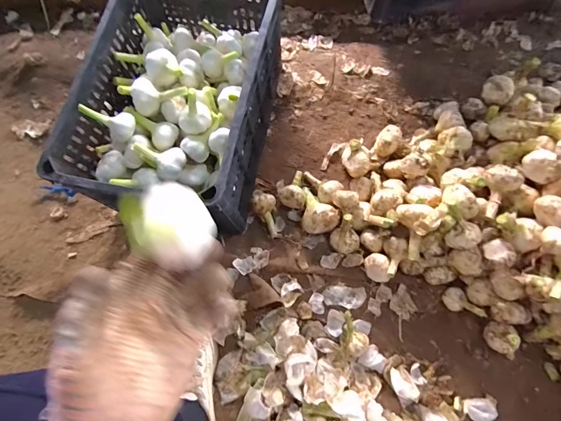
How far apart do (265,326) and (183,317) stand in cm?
37.5

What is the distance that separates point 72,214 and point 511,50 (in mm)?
1115

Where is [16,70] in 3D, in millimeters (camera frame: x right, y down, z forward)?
(-698, -370, 821)

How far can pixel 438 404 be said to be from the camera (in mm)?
588

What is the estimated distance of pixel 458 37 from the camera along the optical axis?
825 millimetres

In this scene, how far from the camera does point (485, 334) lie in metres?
0.614

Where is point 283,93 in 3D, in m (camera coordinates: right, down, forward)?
(0.008, -0.282, 0.769)

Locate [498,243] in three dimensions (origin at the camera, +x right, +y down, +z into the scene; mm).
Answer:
(362, 54, 557)

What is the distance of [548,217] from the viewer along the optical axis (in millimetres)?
552

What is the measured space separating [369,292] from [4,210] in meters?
0.812

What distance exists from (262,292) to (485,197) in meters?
0.445

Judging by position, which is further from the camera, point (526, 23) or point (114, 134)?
point (526, 23)

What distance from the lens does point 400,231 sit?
2.031ft

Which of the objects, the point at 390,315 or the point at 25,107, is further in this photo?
the point at 25,107

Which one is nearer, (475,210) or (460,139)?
(475,210)

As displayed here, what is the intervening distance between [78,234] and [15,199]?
191 mm

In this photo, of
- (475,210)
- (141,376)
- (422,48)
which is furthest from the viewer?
(422,48)

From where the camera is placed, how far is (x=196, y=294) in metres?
0.262

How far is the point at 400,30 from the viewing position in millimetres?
831

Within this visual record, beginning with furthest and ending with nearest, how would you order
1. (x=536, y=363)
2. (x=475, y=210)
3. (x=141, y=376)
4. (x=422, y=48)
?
(x=422, y=48) → (x=536, y=363) → (x=475, y=210) → (x=141, y=376)

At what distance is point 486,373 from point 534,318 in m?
0.129

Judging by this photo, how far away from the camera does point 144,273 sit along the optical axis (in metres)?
0.263

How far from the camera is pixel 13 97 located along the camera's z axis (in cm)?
79.0
